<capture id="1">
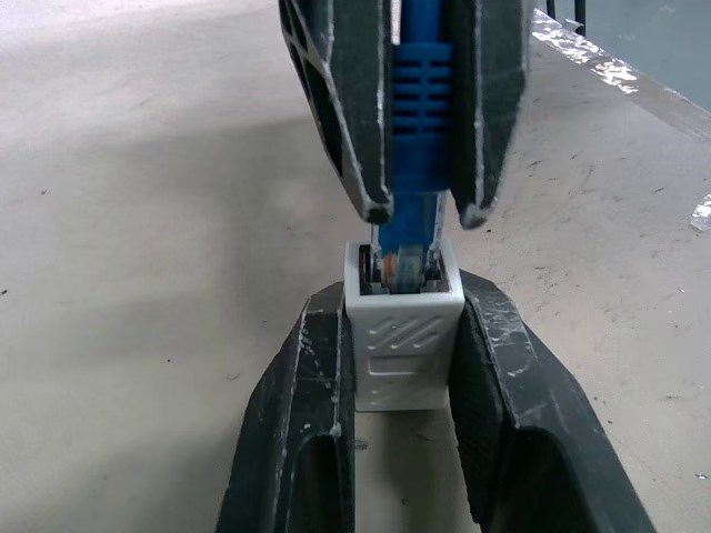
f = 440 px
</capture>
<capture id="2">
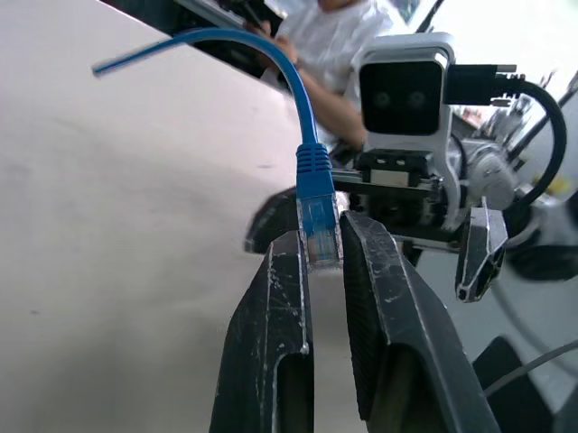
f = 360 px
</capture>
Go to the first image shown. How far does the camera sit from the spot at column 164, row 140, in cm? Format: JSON {"answer_cm": 16.5}
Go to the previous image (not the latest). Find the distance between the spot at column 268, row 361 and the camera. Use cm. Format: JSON {"answer_cm": 10.0}
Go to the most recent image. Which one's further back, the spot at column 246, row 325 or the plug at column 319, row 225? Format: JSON {"answer": "plug at column 319, row 225"}
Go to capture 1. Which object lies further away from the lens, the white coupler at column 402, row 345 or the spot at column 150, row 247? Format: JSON {"answer": "spot at column 150, row 247"}
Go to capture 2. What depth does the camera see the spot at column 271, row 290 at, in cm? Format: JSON {"answer_cm": 6.8}
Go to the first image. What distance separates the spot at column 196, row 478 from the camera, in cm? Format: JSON {"answer_cm": 8.5}
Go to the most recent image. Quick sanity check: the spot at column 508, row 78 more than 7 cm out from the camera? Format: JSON {"answer": true}
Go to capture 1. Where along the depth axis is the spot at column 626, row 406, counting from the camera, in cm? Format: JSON {"answer_cm": 8.9}
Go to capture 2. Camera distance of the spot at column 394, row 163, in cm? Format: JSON {"answer_cm": 17.6}
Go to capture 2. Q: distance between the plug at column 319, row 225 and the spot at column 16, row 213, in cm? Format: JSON {"answer_cm": 16.5}
